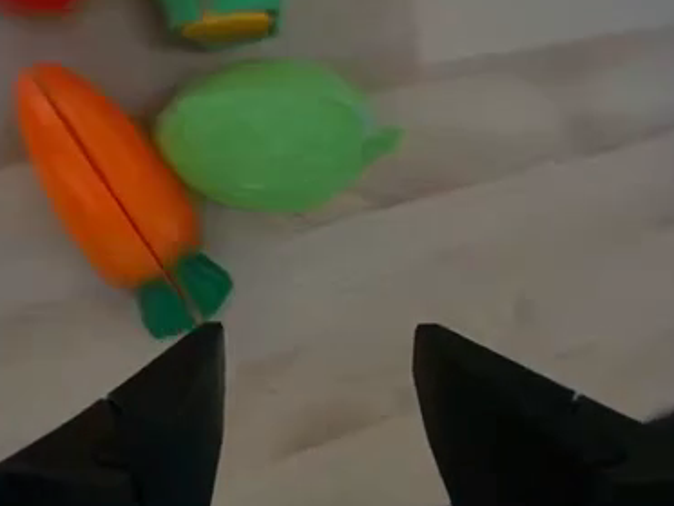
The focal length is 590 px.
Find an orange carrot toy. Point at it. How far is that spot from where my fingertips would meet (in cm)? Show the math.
Where the fingertips would meet: pixel (323, 356), depth ~ 11.0 cm
Orange carrot toy: pixel (113, 187), depth ~ 16.8 cm
Ahead = object depth - fingertip depth = 16.8 - 11.0 = 5.8 cm
Right of the fingertips ~ -5.5 cm
Down from the fingertips ~ -3.8 cm
Straight-line distance = sqrt(ahead**2 + right**2 + down**2) = sqrt(5.8**2 + (-5.5)**2 + (-3.8)**2) = 8.9 cm
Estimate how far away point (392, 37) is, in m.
0.224
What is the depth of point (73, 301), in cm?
20.5
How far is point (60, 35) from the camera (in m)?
0.187
